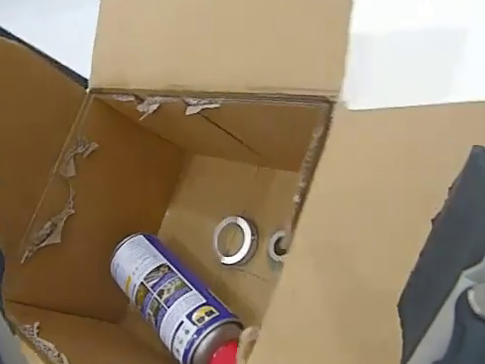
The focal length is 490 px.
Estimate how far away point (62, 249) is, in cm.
49.1
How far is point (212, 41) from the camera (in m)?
0.384
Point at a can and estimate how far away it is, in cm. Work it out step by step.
Location: (193, 325)
Endpoints: (149, 323), (195, 277)
Size in pixels = √((195 − 149)² + (323 − 277)²) = 65 px
Real size ≈ 5.8 cm
Depth = focal length × real size ÷ size in pixels = 490 × 5.8 ÷ 65 = 43.7 cm
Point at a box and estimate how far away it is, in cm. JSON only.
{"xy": [211, 112], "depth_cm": 40.0}
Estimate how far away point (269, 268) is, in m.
0.457
